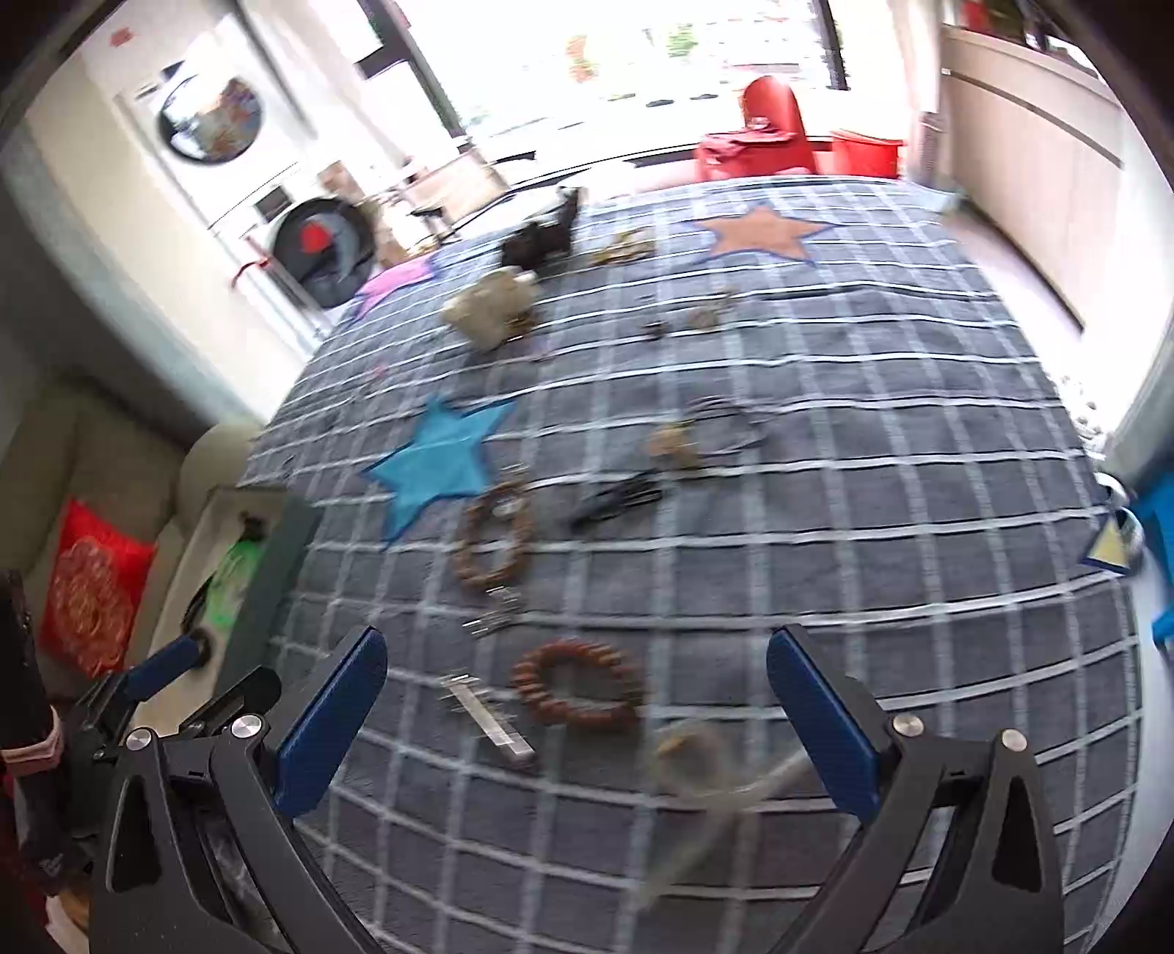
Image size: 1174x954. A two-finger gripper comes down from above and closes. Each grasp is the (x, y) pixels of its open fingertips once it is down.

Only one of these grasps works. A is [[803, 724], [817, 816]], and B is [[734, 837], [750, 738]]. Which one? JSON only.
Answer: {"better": "B", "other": "slips"}

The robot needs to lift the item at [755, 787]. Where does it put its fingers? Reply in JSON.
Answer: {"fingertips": [[743, 751], [761, 824]]}

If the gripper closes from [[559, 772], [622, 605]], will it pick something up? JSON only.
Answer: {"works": true}

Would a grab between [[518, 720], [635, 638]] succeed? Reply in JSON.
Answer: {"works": true}

